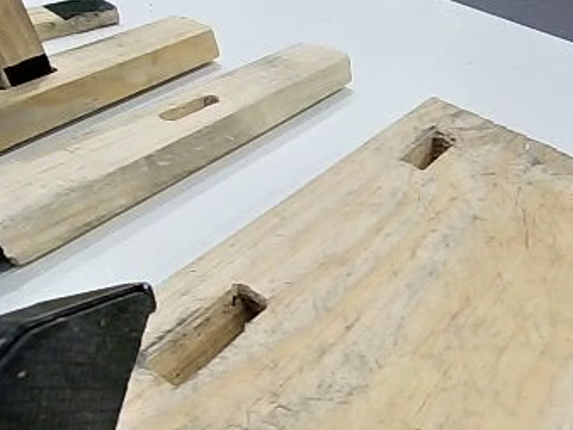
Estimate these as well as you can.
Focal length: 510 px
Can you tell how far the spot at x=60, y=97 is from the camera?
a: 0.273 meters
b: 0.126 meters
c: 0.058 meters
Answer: a: 0.273 meters
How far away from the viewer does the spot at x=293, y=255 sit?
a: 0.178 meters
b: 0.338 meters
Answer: a: 0.178 meters
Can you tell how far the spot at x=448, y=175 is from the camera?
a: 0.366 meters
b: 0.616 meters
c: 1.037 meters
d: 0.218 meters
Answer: d: 0.218 meters
